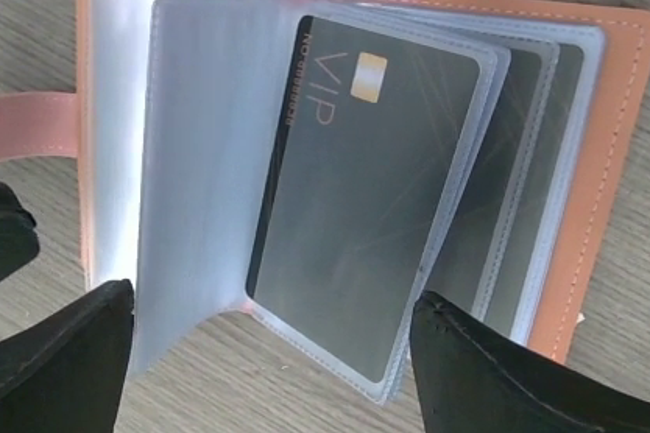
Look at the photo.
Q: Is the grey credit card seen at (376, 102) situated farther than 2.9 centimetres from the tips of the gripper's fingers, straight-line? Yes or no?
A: yes
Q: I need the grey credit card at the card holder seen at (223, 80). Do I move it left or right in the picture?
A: left
